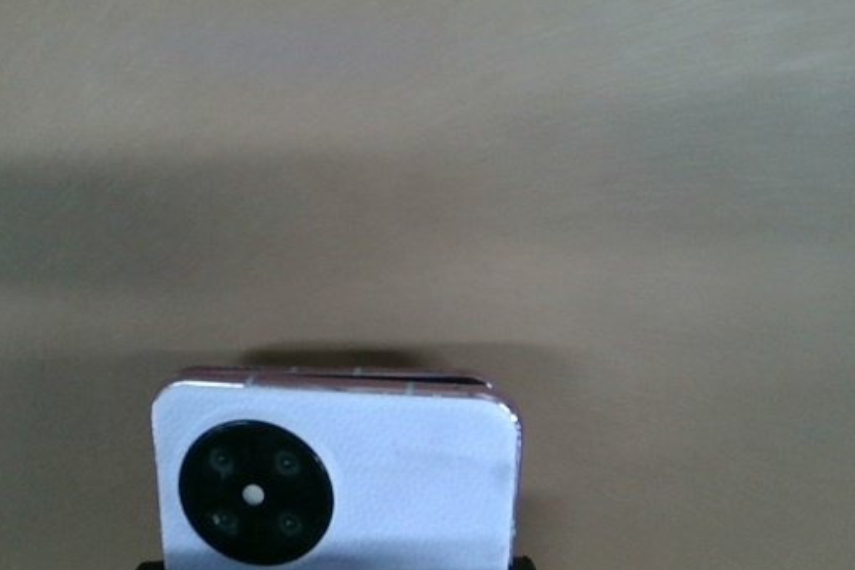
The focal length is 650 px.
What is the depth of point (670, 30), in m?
0.137
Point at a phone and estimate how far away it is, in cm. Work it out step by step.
Pixel: (336, 502)
Endpoints: (164, 554), (510, 554)
Span in the image = 510 − 164 = 346 px
Real span ≈ 7.2 cm
Depth = focal length × real span / span in the image = 650 × 7.2 / 346 = 13.5 cm
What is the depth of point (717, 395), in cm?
16.2
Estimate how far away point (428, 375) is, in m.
0.134
